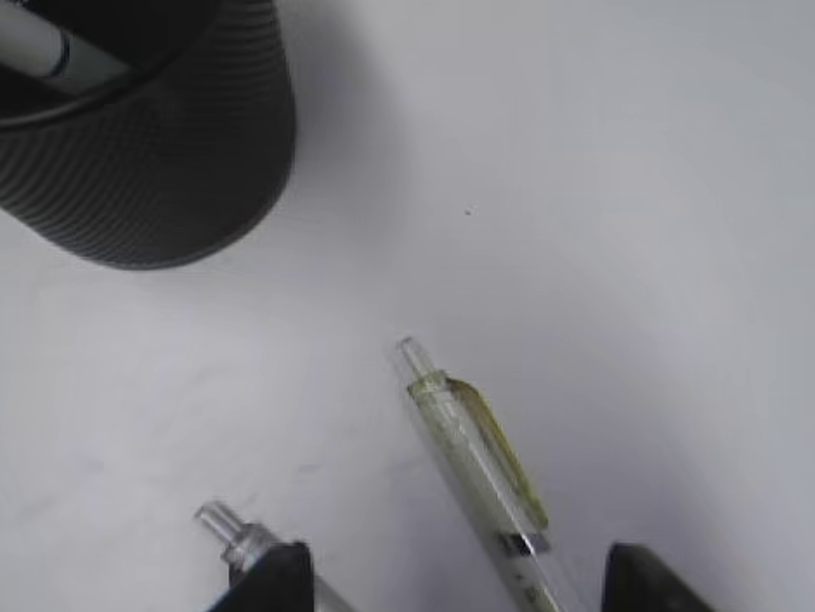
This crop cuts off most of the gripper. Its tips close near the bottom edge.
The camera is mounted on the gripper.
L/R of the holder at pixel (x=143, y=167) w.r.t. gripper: Left.
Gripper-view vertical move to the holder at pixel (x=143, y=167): Up.
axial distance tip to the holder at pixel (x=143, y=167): 5.3 centimetres.
